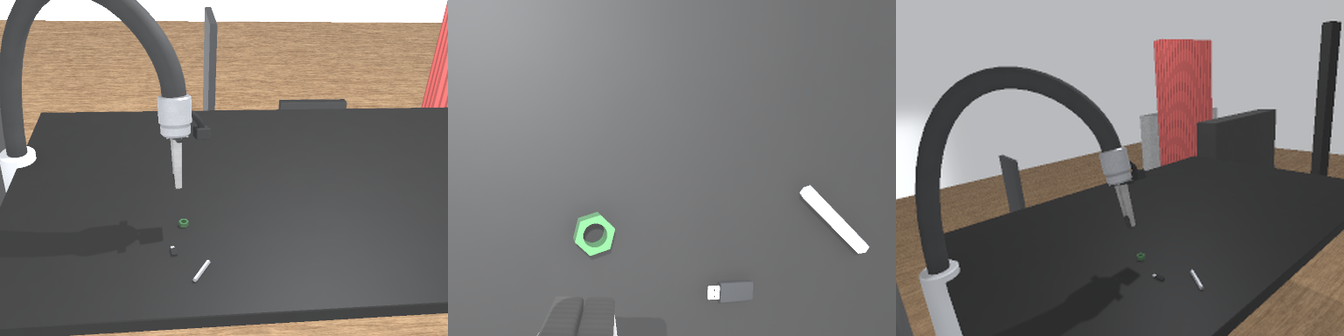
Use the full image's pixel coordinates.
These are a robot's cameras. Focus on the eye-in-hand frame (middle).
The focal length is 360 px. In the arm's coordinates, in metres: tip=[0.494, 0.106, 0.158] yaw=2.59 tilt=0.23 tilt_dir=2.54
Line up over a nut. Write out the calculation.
Nut: pixel (600, 242)
Going straight down, the gripper lands at: (564, 248)
Error right in the picture ≈ 0.019 m
Error up in the picture ≈ 0.003 m
Picture right, in the arm's axes = (cos(yaw), sin(yaw)) = (cos(2.59), sin(2.59)) = (-0.852, 0.524)
Picture up, in the arm's axes = (-sin(yaw), cos(yaw)) = (-0.524, -0.852)
Move = error right * picture right + error up * picture up = 0.019 * (-0.852, 0.524) + 0.003 * (-0.524, -0.852) = (-0.018, 0.007) m
New position = tip + move = (0.494, 0.106) + (-0.018, 0.007) = (0.476, 0.113) m
Length of the move = sqrt((-0.018)^2 + 0.007^2) = 0.019 m
Lined up already (within 0.02 m)? 0.019 < 0.02, so yes
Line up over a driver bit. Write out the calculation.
Driver bit: pixel (834, 220)
Going straight down, the gripper lands at: (564, 248)
Error right in the picture ≈ 0.168 m
Error up in the picture ≈ 0.014 m
Picture right, in the arm's axes = (cos(yaw), sin(yaw)) = (cos(2.59), sin(2.59)) = (-0.852, 0.524)
Picture up, in the arm's axes = (-sin(yaw), cos(yaw)) = (-0.524, -0.852)
Move = error right * picture right + error up * picture up = 0.168 * (-0.852, 0.524) + 0.014 * (-0.524, -0.852) = (-0.150, 0.076) m
New position = tip + move = (0.494, 0.106) + (-0.150, 0.076) = (0.344, 0.182) m
Length of the move = sqrt((-0.150)^2 + 0.076^2) = 0.168 m
Lined up already (within 0.02 m)? 0.168 >= 0.02, so no
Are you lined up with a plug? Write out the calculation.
Plug: pixel (731, 291)
Going straight down, the gripper lands at: (564, 248)
Error right in the picture ≈ 0.100 m
Error up in the picture ≈ -0.029 m
Picture right, in the arm's axes = (cos(yaw), sin(yaw)) = (cos(2.59), sin(2.59)) = (-0.852, 0.524)
Picture up, in the arm's axes = (-sin(yaw), cos(yaw)) = (-0.524, -0.852)
Move = error right * picture right + error up * picture up = 0.100 * (-0.852, 0.524) + (-0.029) * (-0.524, -0.852) = (-0.070, 0.077) m
New position = tip + move = (0.494, 0.106) + (-0.070, 0.077) = (0.424, 0.183) m
Length of the move = sqrt((-0.070)^2 + 0.077^2) = 0.104 m
Lined up (within 0.02 m)? 0.104 >= 0.02, so no
